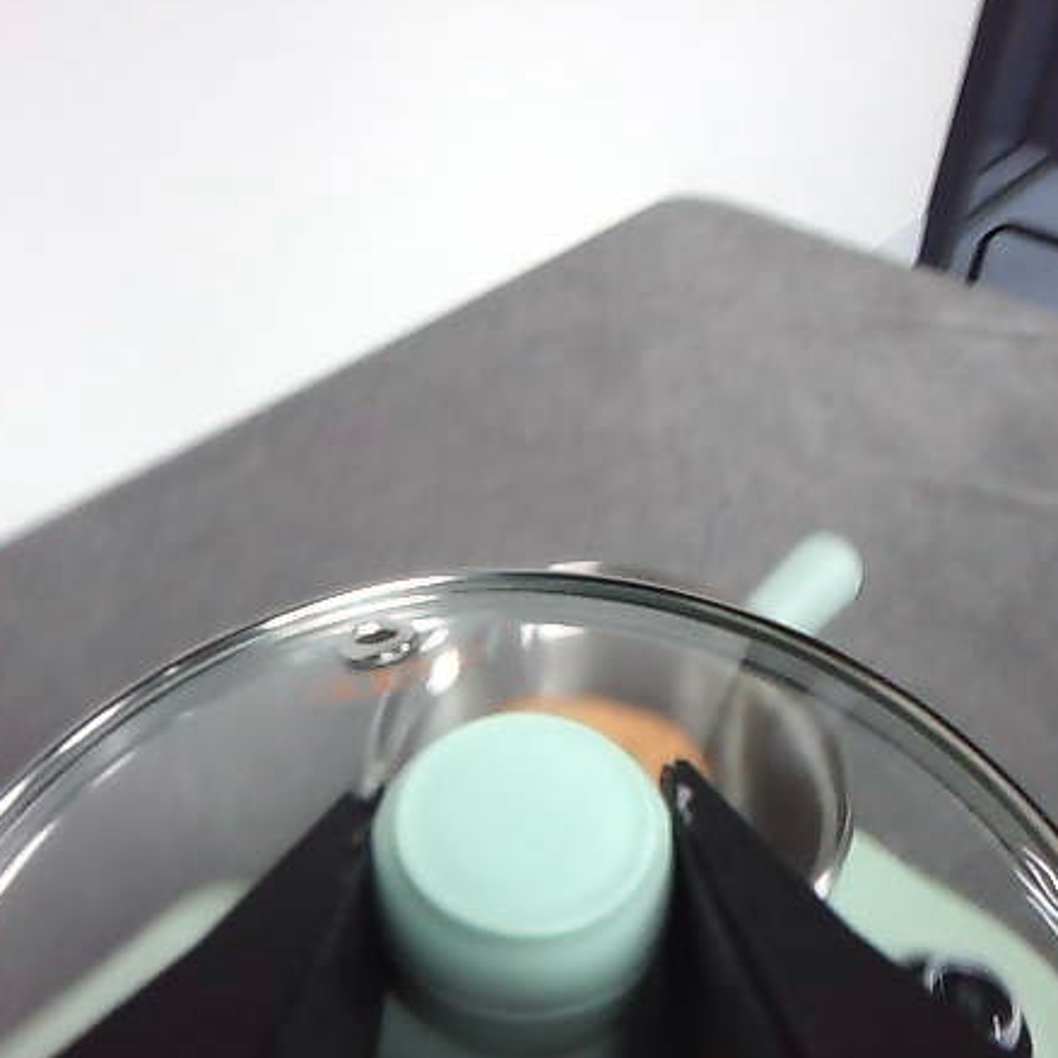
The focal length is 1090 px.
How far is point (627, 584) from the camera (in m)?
0.192
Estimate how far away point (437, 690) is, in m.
0.184
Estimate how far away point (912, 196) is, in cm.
146.6
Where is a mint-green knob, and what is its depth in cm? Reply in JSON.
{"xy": [524, 832], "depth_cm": 10.8}
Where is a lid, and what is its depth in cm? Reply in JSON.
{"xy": [116, 849], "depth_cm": 16.0}
